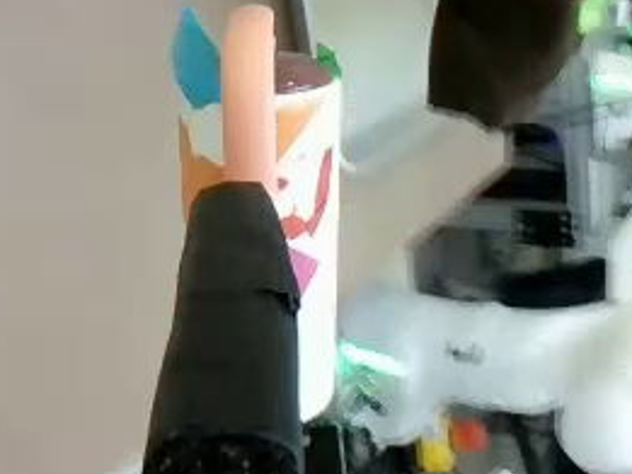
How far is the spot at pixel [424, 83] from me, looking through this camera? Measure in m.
around 0.880 m

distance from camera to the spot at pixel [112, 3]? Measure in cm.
around 52.3 cm

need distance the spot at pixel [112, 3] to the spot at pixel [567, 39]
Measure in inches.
around 11.2 in

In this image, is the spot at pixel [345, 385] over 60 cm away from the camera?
yes

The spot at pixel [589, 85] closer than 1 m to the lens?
no

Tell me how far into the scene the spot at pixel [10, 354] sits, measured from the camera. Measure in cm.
around 48.1 cm

